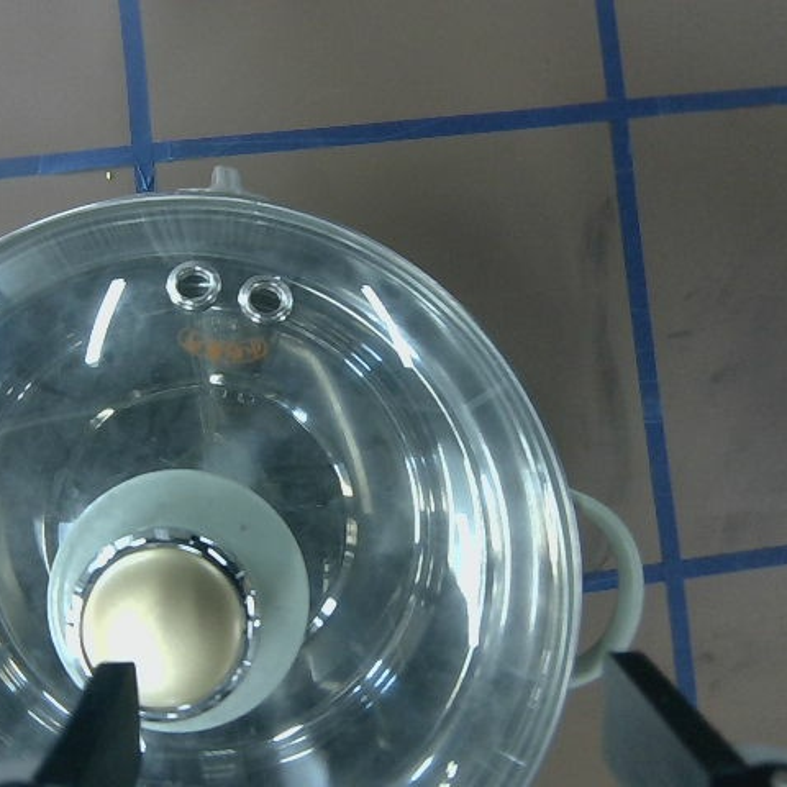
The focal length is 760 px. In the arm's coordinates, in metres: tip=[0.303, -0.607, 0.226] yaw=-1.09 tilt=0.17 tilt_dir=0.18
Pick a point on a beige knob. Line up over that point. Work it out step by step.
Beige knob: at (163, 623)
Going straight down, the gripper lands at: (312, 541)
Offset right in the picture ~ -0.045 m
Offset up in the picture ~ 0.007 m, ignoring height (the point only appears below the landing spot because of the viewpoint)
Picture right, in the arm's axes = (cos(yaw), sin(yaw)) = (cos(-1.09), sin(-1.09)) = (0.462, -0.887)
Picture up, in the arm's axes = (-sin(yaw), cos(yaw)) = (0.887, 0.462)
Move = offset right * picture right + offset up * picture up = -0.045 * (0.462, -0.887) + 0.007 * (0.887, 0.462) = (-0.015, 0.043) m
Goal = tip + move = (0.303, -0.607) + (-0.015, 0.043) = (0.288, -0.564) m
Distance to move = sqrt((-0.015)**2 + 0.043**2) = 0.046 m
Lined up already (within 0.02 m)? 0.046 >= 0.02, so no
